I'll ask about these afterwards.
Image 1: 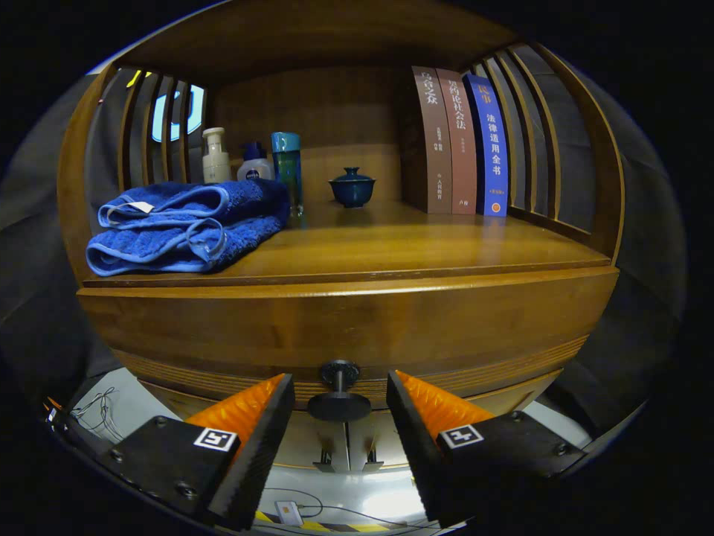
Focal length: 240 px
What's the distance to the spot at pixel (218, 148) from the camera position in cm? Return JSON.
{"value_cm": 27.6}
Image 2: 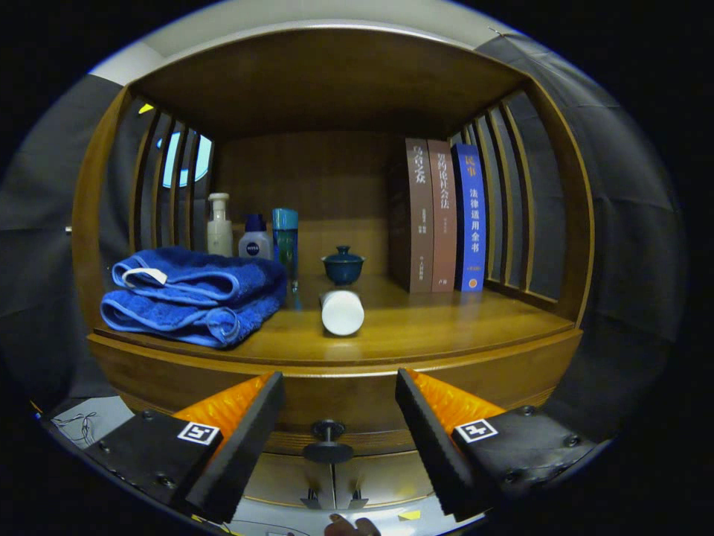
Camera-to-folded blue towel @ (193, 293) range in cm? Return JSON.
{"value_cm": 17.6}
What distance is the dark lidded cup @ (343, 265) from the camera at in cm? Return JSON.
{"value_cm": 40.3}
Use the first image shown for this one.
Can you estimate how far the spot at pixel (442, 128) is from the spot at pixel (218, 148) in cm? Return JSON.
{"value_cm": 31.4}
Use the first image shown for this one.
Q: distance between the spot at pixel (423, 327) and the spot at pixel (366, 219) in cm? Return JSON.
{"value_cm": 17.5}
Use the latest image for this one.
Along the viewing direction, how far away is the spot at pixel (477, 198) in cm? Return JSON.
{"value_cm": 34.0}
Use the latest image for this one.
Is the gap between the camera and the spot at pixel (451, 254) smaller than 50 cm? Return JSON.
{"value": true}
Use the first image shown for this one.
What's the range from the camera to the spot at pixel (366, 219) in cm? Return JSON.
{"value_cm": 26.6}
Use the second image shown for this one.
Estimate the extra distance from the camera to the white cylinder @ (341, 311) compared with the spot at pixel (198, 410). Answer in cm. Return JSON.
{"value_cm": 12.9}
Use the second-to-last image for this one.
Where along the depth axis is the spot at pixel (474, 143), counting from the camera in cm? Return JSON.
{"value_cm": 25.7}
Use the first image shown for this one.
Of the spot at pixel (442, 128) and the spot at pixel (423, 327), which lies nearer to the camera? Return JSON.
{"value": "spot at pixel (423, 327)"}
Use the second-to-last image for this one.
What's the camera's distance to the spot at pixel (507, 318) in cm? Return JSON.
{"value_cm": 12.5}
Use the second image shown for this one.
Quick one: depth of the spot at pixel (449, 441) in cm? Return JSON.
{"value_cm": 6.2}
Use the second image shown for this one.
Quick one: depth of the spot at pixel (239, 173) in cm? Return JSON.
{"value_cm": 46.2}
